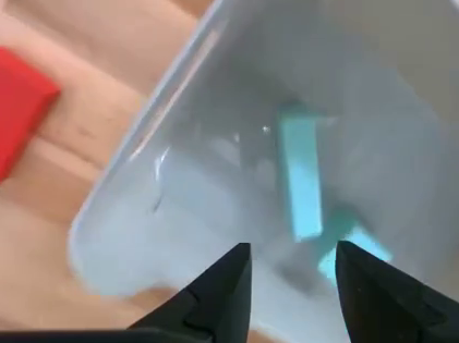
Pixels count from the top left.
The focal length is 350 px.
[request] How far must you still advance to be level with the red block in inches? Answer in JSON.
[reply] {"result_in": 2.5}
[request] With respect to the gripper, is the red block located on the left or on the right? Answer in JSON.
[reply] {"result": "left"}
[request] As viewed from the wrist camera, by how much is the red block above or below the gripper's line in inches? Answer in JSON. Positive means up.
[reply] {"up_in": 1.7}
